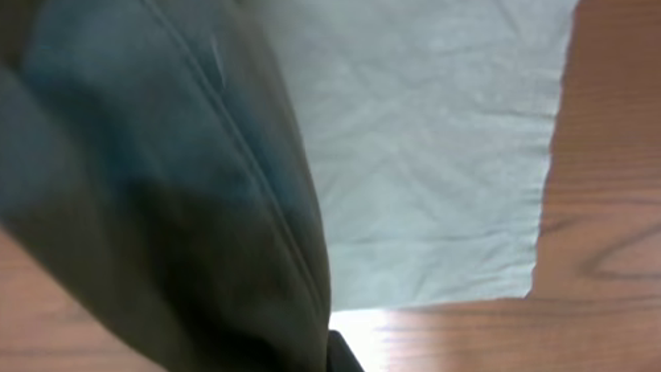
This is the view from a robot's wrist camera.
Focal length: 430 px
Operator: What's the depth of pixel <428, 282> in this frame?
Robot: 33.8 cm
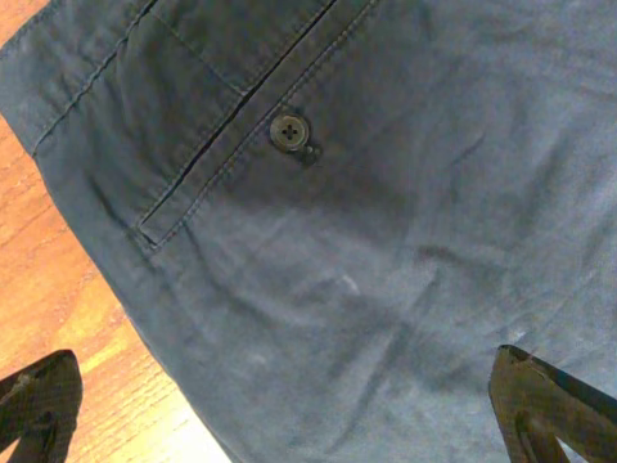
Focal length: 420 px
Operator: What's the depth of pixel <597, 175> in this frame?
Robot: 15.7 cm
